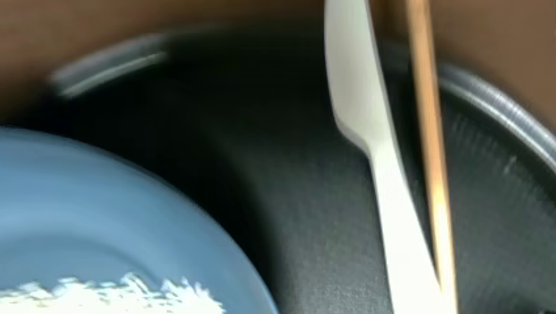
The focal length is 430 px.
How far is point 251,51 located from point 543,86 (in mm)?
138

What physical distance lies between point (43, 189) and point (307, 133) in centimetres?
11.2

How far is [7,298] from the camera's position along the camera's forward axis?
0.187 metres

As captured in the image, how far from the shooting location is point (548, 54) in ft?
0.630

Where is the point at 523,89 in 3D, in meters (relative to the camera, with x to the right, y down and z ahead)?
(0.117, -0.032, 0.192)

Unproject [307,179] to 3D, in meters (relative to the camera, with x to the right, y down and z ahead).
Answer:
(0.014, 0.010, 0.193)

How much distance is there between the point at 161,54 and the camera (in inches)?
7.74

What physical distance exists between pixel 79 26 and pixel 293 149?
10.7 centimetres

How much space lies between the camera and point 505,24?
0.635 ft

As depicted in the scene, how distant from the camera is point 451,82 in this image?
18.6 cm

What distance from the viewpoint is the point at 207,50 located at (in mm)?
196

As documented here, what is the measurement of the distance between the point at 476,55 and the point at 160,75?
0.144 meters

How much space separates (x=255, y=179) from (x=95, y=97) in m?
0.078

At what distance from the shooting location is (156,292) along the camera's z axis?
191mm

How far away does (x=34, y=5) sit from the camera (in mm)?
201

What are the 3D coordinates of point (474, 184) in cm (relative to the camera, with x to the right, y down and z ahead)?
(9.1, 1.3, 18.9)

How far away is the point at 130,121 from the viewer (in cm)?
19.6

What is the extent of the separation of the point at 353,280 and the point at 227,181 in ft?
0.239
